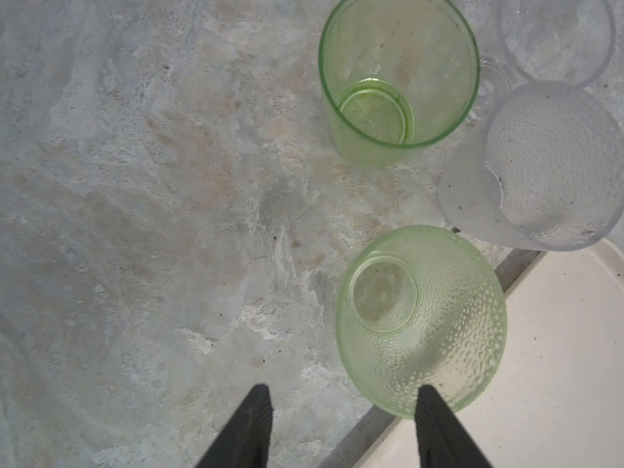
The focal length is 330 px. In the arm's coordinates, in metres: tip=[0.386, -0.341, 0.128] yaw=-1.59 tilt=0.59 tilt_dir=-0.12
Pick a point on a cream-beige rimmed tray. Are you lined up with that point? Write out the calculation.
Cream-beige rimmed tray: at (609, 412)
Where the gripper would land: (337, 362)
Gap right in the picture ≈ 0.189 m
Gap up in the picture ≈ -0.058 m
Picture right, in the arm's axes = (cos(yaw), sin(yaw)) = (cos(-1.59), sin(-1.59)) = (-0.019, -1.000)
Picture up, in the arm's axes = (-sin(yaw), cos(yaw)) = (1.000, -0.019)
Move = gap right * picture right + gap up * picture up = 0.189 * (-0.019, -1.000) + (-0.058) * (1.000, -0.019) = (-0.062, -0.188) m
New position = tip + move = (0.386, -0.341) + (-0.062, -0.188) = (0.324, -0.529) m
Length of the move = sqrt((-0.062)^2 + (-0.188)^2) = 0.198 m
Lined up (within 0.02 m)? 0.198 >= 0.02, so no
